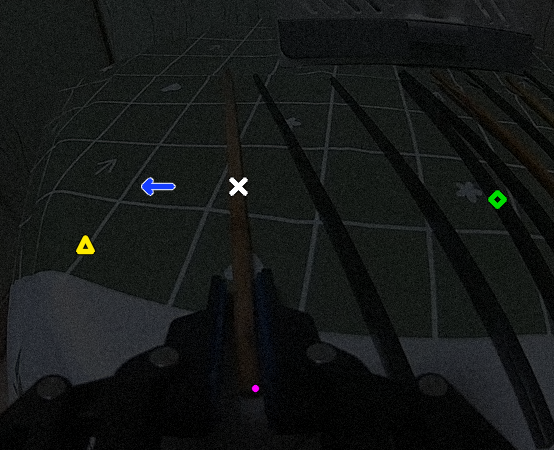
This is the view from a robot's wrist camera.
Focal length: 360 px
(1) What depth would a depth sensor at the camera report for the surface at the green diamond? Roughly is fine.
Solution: 15cm
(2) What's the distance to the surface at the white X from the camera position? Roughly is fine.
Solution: 16cm
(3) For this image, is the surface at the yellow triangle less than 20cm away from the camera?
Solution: yes
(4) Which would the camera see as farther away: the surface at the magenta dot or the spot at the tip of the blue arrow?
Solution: the spot at the tip of the blue arrow
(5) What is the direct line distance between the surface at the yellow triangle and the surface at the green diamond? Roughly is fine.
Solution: 19cm
